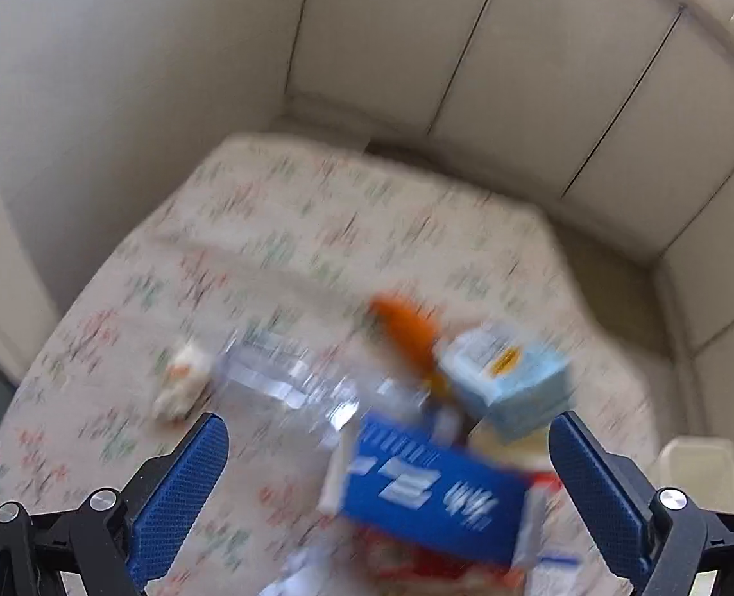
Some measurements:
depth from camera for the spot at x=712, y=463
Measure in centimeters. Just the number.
36.2
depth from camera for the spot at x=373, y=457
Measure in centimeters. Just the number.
17.7
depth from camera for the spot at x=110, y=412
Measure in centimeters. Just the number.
24.0
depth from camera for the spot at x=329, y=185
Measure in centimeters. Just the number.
42.7
